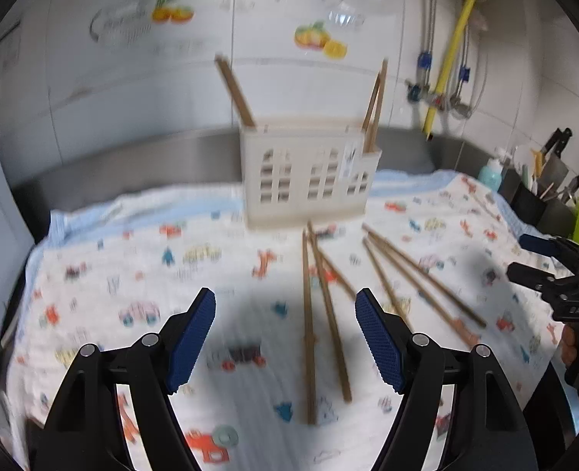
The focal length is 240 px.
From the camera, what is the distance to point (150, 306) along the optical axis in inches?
8.65

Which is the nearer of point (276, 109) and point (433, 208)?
point (276, 109)

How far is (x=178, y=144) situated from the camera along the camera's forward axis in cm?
31.6

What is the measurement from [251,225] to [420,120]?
0.471 metres

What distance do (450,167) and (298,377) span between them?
690 mm

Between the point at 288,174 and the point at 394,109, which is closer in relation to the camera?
the point at 288,174

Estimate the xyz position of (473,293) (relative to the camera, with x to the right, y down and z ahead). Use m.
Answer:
(0.260, 0.083, 0.254)

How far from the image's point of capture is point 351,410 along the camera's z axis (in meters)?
0.159

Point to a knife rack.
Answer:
[552, 165]

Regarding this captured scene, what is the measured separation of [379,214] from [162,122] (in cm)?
38.7

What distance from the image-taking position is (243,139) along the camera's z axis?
0.244 m

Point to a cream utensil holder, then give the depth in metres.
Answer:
(306, 181), 0.293 metres

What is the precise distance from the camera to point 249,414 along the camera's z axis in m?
0.153

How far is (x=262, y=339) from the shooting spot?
0.210 metres

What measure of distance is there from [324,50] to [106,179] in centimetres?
42.6

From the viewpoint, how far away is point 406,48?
32.9 cm

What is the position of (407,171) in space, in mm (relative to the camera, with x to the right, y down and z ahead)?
(290, -156, 518)

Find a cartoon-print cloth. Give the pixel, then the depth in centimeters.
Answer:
(130, 274), 24.8 centimeters

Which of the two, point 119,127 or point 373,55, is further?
point 373,55

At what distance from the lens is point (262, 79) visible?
31.9 centimetres
